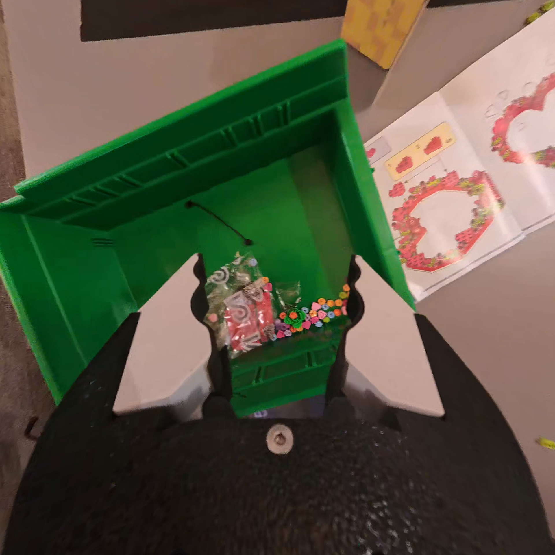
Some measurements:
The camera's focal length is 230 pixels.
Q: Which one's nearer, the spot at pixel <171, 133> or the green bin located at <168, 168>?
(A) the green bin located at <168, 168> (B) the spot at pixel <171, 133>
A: (B)
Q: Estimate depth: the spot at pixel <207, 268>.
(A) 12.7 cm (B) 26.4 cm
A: (B)
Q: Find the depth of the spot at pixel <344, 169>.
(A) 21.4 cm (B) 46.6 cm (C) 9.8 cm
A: (A)
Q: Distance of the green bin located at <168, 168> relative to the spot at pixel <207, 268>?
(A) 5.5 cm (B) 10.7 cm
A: (B)
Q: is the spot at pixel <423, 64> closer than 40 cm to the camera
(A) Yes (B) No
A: (A)
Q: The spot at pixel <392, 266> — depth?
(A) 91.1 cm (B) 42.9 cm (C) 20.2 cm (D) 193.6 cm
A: (C)
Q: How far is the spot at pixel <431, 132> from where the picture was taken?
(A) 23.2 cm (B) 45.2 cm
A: (A)
